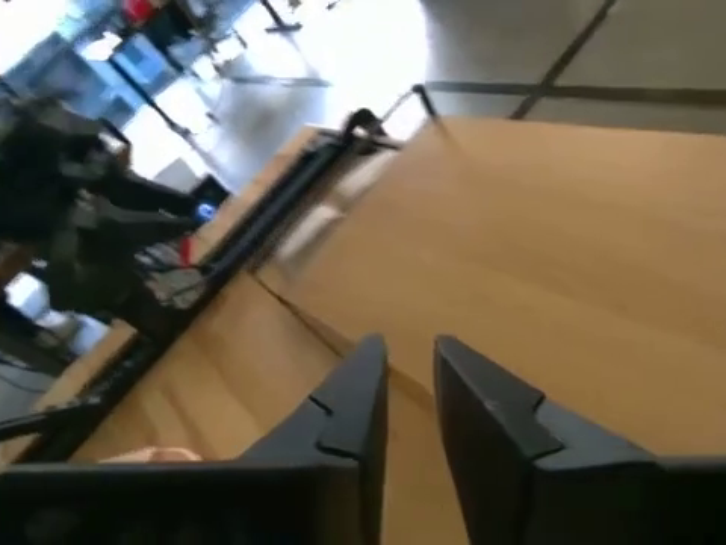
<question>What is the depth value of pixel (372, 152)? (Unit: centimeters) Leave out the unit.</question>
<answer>73.5</answer>
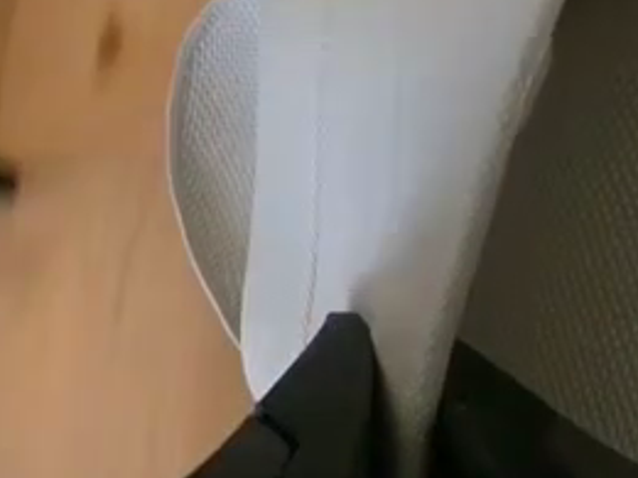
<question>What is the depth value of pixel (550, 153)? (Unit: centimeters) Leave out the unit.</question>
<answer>14.3</answer>
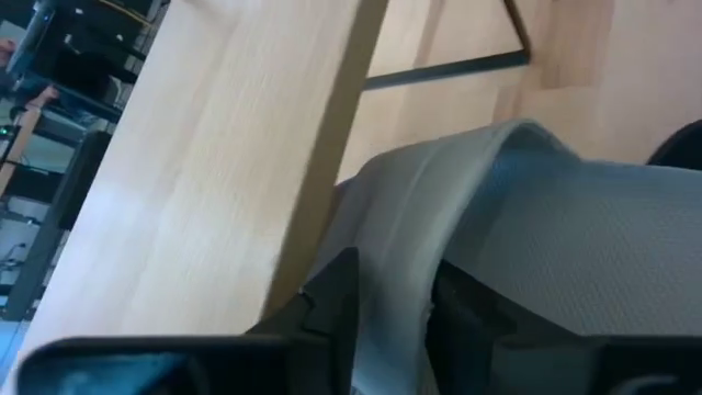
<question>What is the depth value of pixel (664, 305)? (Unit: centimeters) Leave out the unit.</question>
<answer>10.9</answer>
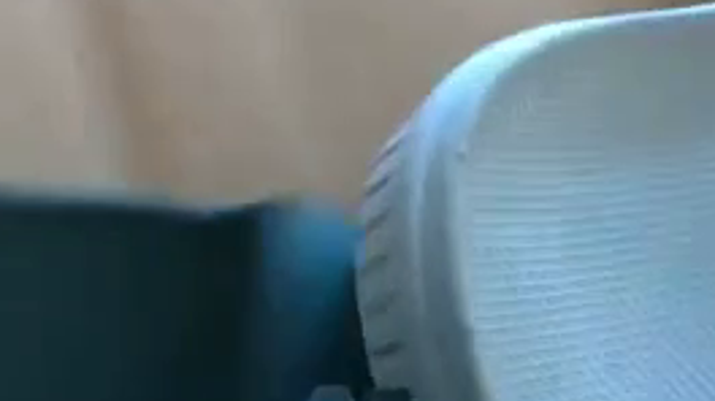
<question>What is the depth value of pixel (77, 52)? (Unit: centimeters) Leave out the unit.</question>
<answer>19.0</answer>
